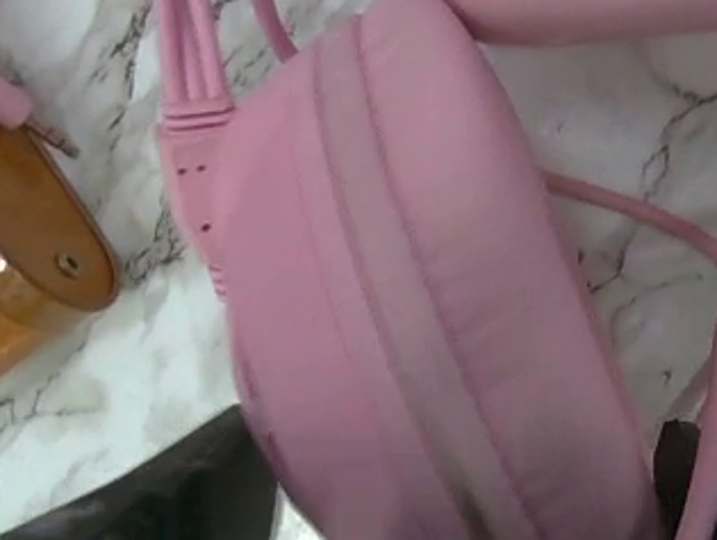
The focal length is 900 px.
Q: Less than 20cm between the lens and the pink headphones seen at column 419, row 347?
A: Yes.
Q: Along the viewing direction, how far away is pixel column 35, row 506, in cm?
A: 23.0
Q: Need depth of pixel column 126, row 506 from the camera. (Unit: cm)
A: 10.7
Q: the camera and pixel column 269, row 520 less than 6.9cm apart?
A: No.
